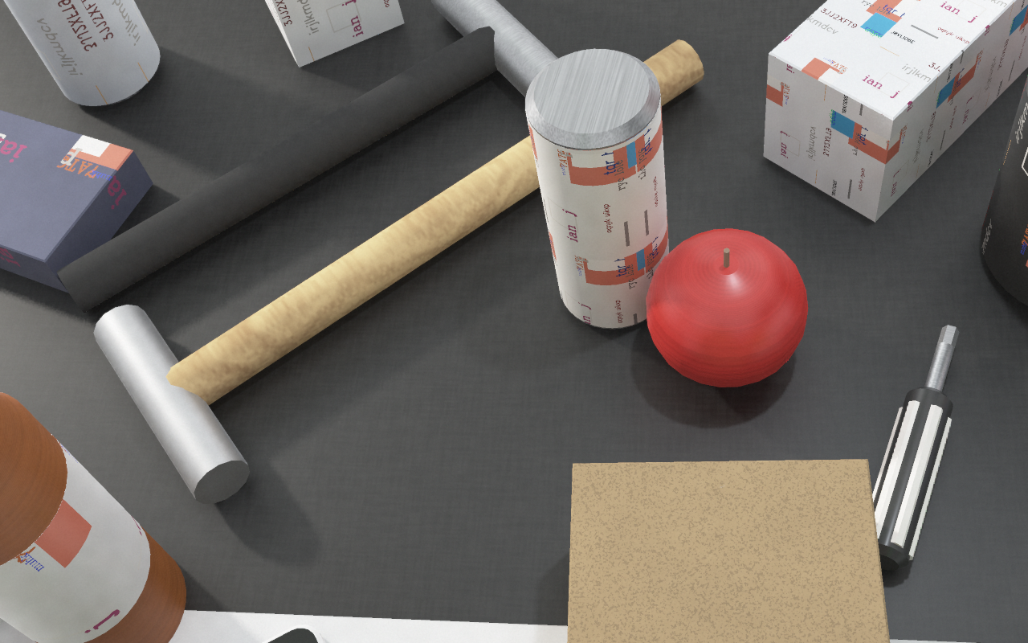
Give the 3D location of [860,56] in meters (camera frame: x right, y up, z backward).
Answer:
(0.156, 0.119, -0.536)

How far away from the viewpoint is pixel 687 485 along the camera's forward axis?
0.440m

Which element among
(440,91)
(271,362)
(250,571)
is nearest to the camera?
(250,571)

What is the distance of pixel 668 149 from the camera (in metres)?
0.617

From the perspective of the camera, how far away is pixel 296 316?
56.2 cm

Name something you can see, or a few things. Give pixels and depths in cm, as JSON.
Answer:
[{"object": "hammer", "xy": [312, 308], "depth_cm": 56.4}]

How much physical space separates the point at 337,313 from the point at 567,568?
0.550ft

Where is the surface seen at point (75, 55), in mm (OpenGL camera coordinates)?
(-241, 146, -654)

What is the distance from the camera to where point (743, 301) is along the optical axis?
48.7 cm

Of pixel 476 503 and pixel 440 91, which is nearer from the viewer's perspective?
pixel 476 503

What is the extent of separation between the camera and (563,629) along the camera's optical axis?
48.5cm

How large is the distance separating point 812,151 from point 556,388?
0.552ft

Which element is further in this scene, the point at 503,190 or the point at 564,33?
the point at 564,33

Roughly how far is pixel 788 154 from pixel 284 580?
1.025 ft

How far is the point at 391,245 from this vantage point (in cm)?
57.5

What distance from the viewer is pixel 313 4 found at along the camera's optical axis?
66.0 centimetres

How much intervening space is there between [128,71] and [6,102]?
0.089m

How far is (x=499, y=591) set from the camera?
0.498m
